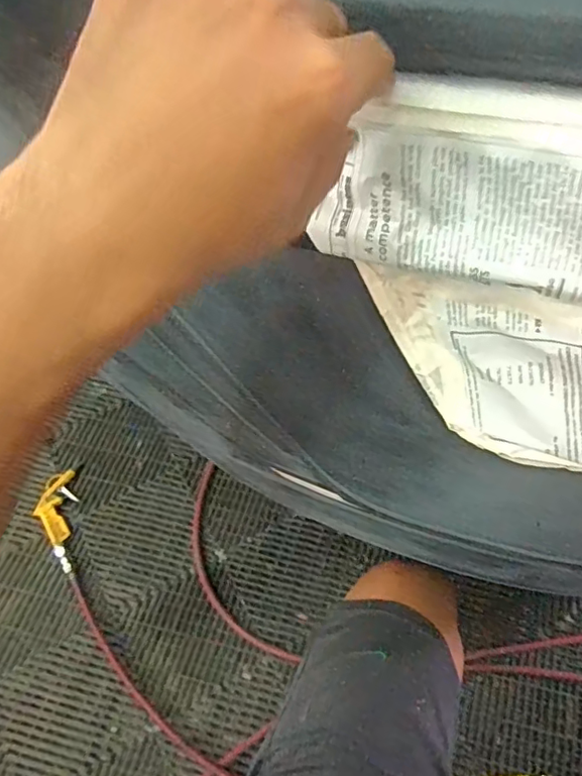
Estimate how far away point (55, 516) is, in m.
1.062
